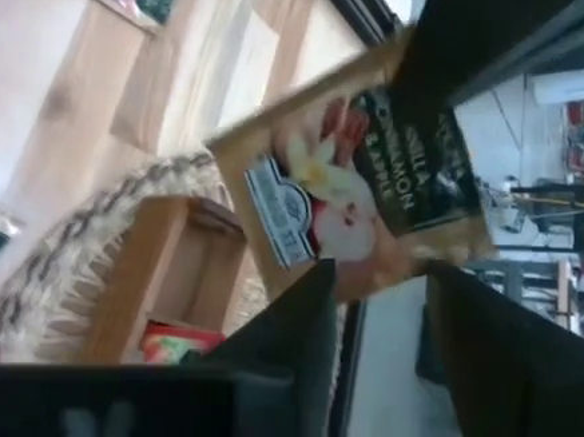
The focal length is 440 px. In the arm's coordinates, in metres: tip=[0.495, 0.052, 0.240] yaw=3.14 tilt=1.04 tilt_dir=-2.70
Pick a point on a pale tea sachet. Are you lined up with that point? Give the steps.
Pale tea sachet: at (346, 189)
Spot straight below the gripper: (295, 264)
Gap right in the picture ≈ 0.004 m
Gap up in the picture ≈ 0.022 m
Picture right, in the arm's axes = (cos(yaw), sin(yaw)) = (cos(3.14), sin(3.14)) = (-1.000, 0.002)
Picture up, in the arm's axes = (-sin(yaw), cos(yaw)) = (-0.002, -1.000)
Move = gap right × picture right + gap up × picture up = 0.004 × (-1.000, 0.002) + 0.022 × (-0.002, -1.000) = (-0.004, -0.022) m
New position = tip + move = (0.495, 0.052) + (-0.004, -0.022) = (0.491, 0.030) m
Distance to move = √((-0.004)² + (-0.022)²) = 0.022 m
Lined up (within 0.02 m)? 0.022 ≥ 0.02, so no
